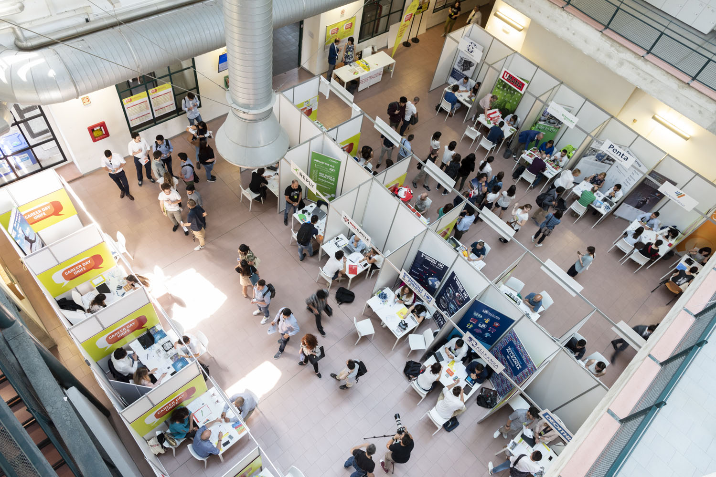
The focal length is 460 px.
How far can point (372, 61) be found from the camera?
13.9 meters

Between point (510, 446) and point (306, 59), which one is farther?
point (306, 59)

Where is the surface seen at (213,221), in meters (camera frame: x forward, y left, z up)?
(10.41, 3.24, 0.39)

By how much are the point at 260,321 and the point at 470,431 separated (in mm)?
4374

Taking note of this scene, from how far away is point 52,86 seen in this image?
7219 mm

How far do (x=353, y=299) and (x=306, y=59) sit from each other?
8.01 m

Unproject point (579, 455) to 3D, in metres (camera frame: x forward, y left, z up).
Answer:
(4.62, -2.21, -2.17)

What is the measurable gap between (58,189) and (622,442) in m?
9.28

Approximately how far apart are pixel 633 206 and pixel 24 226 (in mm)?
13231

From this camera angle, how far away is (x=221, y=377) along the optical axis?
27.2 ft

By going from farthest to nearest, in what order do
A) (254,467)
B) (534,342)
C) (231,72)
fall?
(534,342)
(254,467)
(231,72)

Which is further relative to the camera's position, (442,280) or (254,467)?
(442,280)

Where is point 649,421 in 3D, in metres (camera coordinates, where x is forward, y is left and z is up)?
(4.41, -2.77, -1.75)

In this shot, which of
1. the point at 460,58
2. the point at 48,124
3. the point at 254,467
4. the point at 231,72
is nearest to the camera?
the point at 231,72

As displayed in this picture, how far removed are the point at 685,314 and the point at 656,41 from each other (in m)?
6.05

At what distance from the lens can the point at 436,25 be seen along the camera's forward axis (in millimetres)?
16656

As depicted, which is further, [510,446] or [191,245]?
[191,245]

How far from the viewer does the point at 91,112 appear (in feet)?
32.0

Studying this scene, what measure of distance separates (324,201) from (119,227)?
4.44m

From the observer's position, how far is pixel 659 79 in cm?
962

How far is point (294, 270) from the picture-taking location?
988 cm

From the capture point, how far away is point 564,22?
10578 millimetres

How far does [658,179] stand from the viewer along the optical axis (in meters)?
11.3
